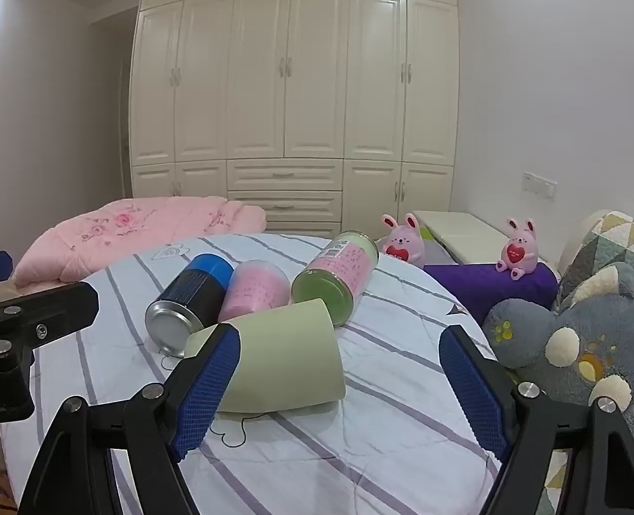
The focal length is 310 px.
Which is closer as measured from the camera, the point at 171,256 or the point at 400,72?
the point at 171,256

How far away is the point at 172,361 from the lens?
0.819ft

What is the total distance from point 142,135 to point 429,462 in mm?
2390

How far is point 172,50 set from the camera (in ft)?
5.324

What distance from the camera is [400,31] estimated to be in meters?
1.601

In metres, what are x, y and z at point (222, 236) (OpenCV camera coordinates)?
(-0.176, -0.037, 0.555)

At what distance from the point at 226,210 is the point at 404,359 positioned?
1363 mm

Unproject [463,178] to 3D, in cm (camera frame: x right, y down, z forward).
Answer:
(96.1, -52.0, 182.4)

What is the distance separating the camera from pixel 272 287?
283 millimetres

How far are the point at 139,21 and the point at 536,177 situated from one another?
273.3cm

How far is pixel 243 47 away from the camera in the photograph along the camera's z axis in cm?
165.1

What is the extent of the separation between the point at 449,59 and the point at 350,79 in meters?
0.732

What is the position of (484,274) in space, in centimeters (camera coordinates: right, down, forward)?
(43.1, 4.7, 71.6)

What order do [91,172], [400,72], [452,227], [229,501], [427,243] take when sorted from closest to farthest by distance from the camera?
[229,501]
[427,243]
[452,227]
[400,72]
[91,172]

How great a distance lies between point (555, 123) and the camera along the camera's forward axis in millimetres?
890

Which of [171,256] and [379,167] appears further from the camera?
[379,167]

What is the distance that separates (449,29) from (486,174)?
1.118 m

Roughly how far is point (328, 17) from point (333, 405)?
7.088 feet

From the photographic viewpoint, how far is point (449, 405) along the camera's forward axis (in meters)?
0.201

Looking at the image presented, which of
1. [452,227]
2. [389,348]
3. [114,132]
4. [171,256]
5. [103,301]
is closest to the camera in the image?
[389,348]

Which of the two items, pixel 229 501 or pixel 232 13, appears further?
pixel 232 13

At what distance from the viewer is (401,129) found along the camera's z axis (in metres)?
1.882

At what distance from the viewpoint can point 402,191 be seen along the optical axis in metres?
2.048
